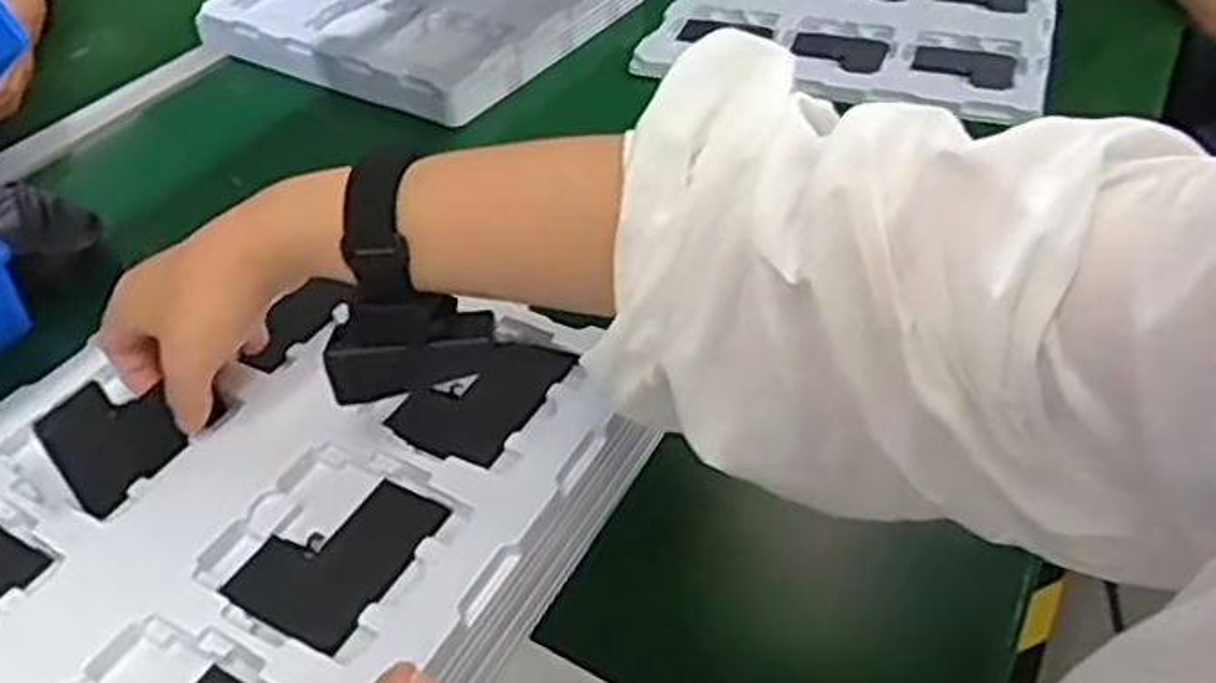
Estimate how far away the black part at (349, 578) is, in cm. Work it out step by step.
Endpoints: (394, 484), (274, 629)
Actual size: about 8.0 cm
Size in the image = sqrt((394 - 274)^2 + (629 - 484)^2) = 188 px
Focal length: about 1010 px
Depth = focal length * actual size / size in the image = 1010 * 8.0 / 188 = 43.0 cm
